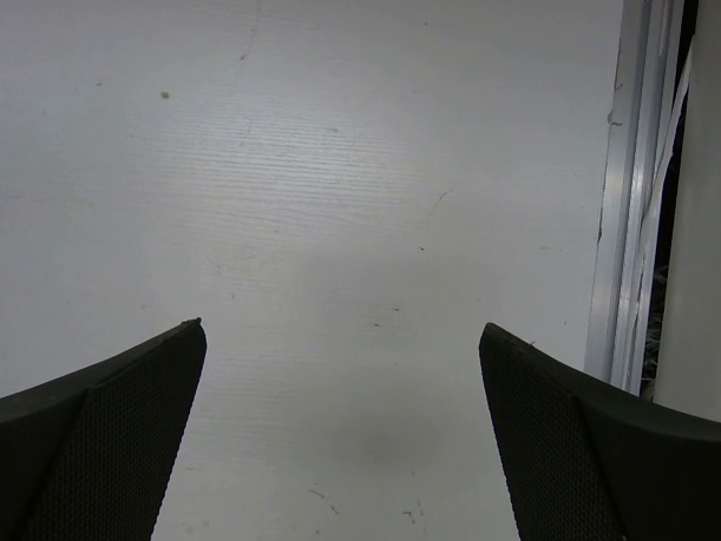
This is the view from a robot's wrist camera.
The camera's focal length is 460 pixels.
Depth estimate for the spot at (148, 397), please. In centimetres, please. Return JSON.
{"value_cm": 11.0}
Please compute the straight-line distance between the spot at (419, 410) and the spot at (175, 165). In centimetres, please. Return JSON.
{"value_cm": 30.1}
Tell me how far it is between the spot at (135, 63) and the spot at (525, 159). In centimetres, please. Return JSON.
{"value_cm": 34.5}
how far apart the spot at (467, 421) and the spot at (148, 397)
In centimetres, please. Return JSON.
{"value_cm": 35.2}
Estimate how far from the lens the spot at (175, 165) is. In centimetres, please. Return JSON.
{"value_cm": 39.5}
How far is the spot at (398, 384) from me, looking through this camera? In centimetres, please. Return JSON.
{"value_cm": 40.8}
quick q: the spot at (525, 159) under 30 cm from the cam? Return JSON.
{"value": false}
